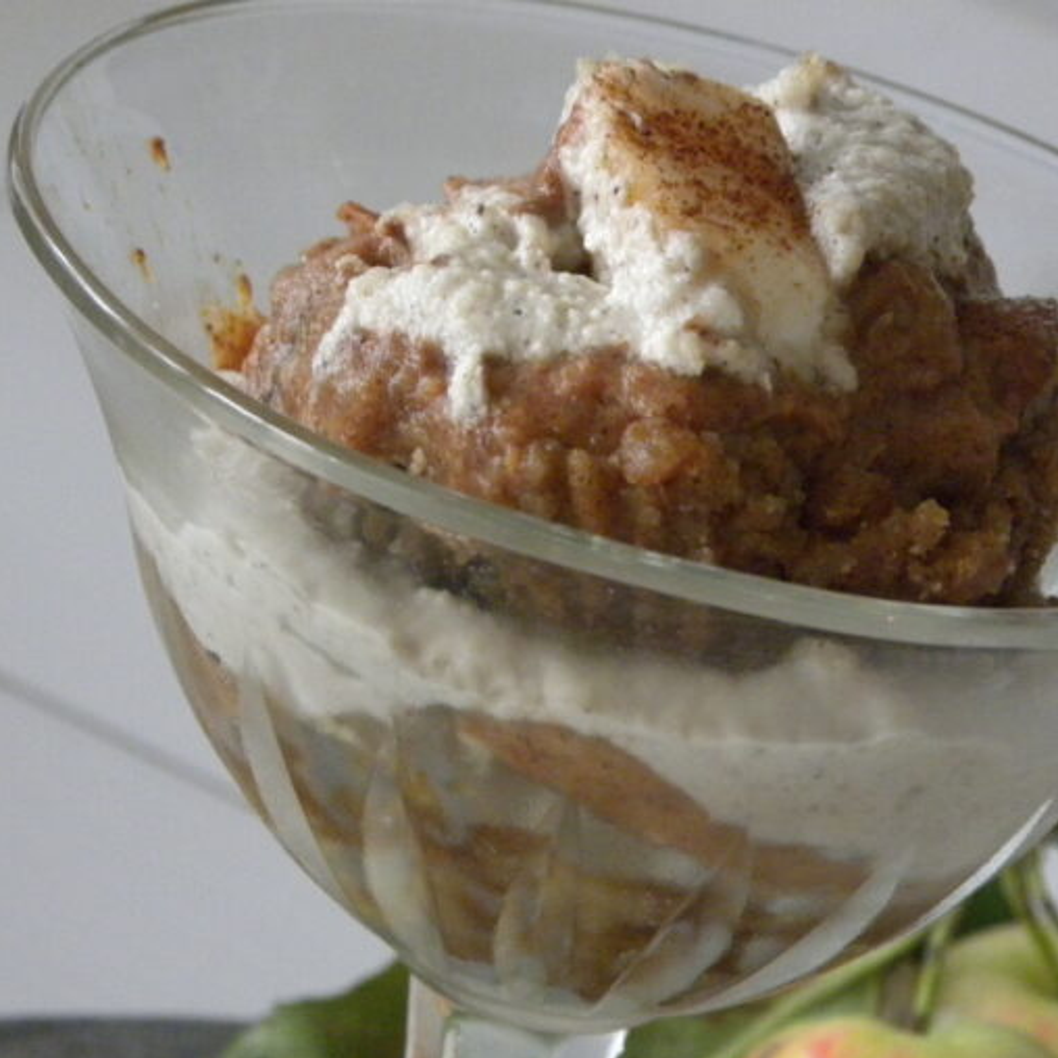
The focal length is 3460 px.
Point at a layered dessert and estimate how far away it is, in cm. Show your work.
Position in the image: (677, 434)
Edges: (419, 967), (869, 92)
Size in the image = sqrt((869 - 419)^2 + (967 - 92)^2) = 984 px
Physical size: about 7.6 cm
Distance = focal length * physical size / size in the image = 3460 * 7.6 / 984 = 26.7 cm
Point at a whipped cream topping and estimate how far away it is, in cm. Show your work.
Position in the image: (677, 232)
Edges: (340, 313), (965, 169)
Size in the image = sqrt((965 - 340)^2 + (313 - 169)^2) = 641 px
Physical size: about 5.0 cm
Distance = focal length * physical size / size in the image = 3460 * 5.0 / 641 = 27.0 cm
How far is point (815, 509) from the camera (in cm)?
26.8
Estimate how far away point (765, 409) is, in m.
0.264
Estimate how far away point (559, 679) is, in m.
0.256
